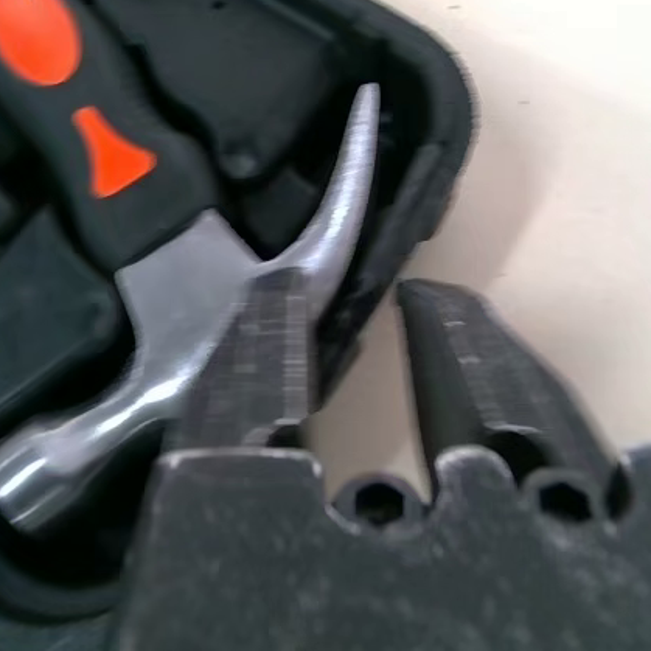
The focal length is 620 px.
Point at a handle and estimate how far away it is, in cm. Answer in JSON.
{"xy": [134, 181], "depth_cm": 12.9}
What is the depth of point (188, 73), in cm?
13.8
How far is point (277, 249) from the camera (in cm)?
12.7
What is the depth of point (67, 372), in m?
0.118
